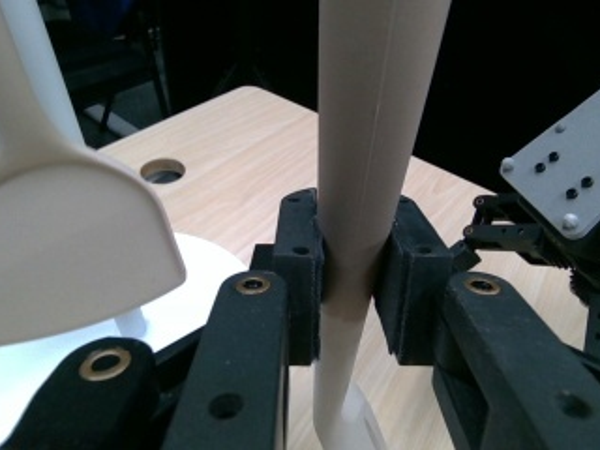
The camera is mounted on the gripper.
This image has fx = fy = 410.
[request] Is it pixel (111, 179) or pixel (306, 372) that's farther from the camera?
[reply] Pixel (306, 372).
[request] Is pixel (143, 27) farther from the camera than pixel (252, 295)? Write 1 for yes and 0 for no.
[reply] 1
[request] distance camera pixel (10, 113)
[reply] 152 mm.
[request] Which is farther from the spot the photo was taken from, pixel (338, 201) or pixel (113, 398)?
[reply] Pixel (338, 201).
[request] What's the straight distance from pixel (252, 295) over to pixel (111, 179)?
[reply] 139 mm.
